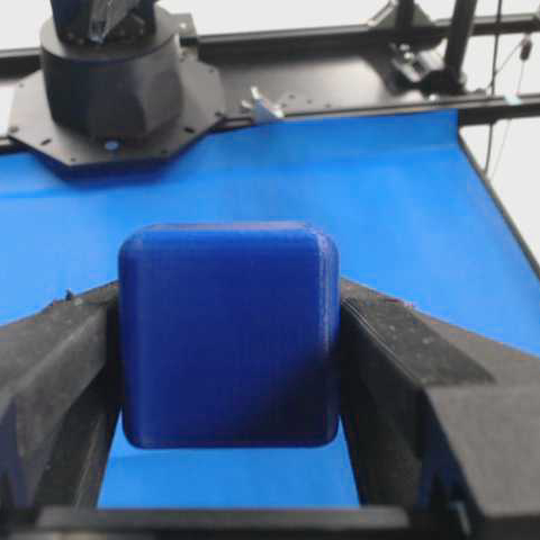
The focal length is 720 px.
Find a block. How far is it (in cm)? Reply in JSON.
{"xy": [227, 333], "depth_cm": 13.5}
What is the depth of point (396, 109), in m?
0.678
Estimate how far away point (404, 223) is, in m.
0.590
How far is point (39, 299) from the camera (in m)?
0.537
